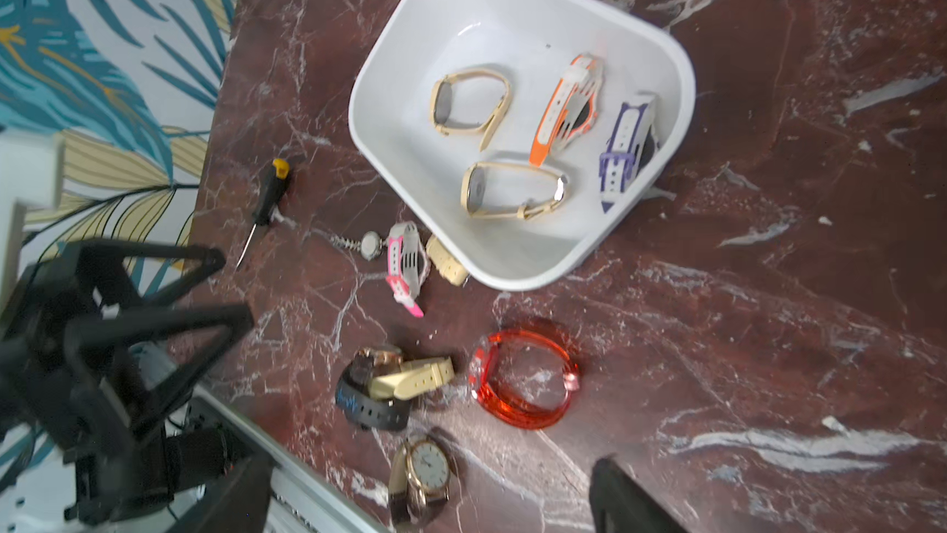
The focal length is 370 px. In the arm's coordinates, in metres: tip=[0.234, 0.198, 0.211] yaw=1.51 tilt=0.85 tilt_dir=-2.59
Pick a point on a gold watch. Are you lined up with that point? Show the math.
Gold watch: at (420, 476)
Spot straight below the gripper: (580, 395)
Gap right in the image ≈ -0.115 m
Gap up in the image ≈ -0.061 m
Image right, in the arm's axes = (cos(yaw), sin(yaw)) = (cos(1.51), sin(1.51)) = (0.061, 0.998)
Image up, in the arm's axes = (-sin(yaw), cos(yaw)) = (-0.998, 0.061)
Move = gap right × image right + gap up × image up = -0.115 × (0.061, 0.998) + (-0.061) × (-0.998, 0.061) = (0.054, -0.118) m
Goal = tip + move = (0.234, 0.198) + (0.054, -0.118) = (0.288, 0.080) m
Distance to move = √(0.054² + (-0.118)²) = 0.130 m
Lined up (within 0.02 m)? 0.130 ≥ 0.02, so no
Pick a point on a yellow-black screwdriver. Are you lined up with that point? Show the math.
Yellow-black screwdriver: at (270, 202)
Spot straight below the gripper: (580, 395)
Gap right in the image ≈ -0.358 m
Gap up in the image ≈ 0.200 m
Image right, in the arm's axes = (cos(yaw), sin(yaw)) = (cos(1.51), sin(1.51)) = (0.061, 0.998)
Image up, in the arm's axes = (-sin(yaw), cos(yaw)) = (-0.998, 0.061)
Move = gap right × image right + gap up × image up = -0.358 × (0.061, 0.998) + 0.200 × (-0.998, 0.061) = (-0.221, -0.345) m
Goal = tip + move = (0.234, 0.198) + (-0.221, -0.345) = (0.013, -0.147) m
Distance to move = √((-0.221)² + (-0.345)²) = 0.410 m
Lined up (within 0.02 m)? 0.410 ≥ 0.02, so no
